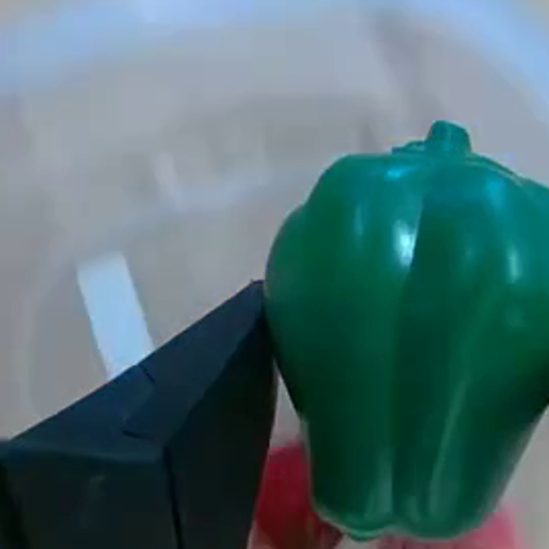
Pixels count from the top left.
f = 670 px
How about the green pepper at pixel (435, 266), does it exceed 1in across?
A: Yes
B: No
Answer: A
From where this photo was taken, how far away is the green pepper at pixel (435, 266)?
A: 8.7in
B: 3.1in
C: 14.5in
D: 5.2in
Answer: B
